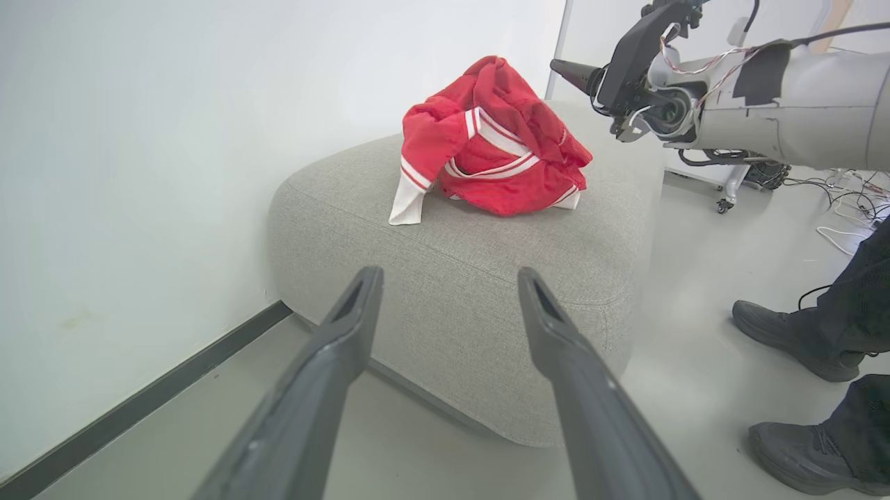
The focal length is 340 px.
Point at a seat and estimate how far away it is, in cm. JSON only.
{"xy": [473, 271], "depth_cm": 39.6}
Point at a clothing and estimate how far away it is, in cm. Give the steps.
Location: (494, 139)
Opposite edges: (402, 144), (568, 129)
Size in the image = sqrt((568 - 402)^2 + (144 - 129)^2) = 167 px
Real size ≈ 19.9 cm
Distance from the camera = focal length * real size / size in the image = 340 * 19.9 / 167 = 40.5 cm
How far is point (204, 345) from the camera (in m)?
0.573
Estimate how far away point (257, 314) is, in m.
0.653
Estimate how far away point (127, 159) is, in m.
0.385
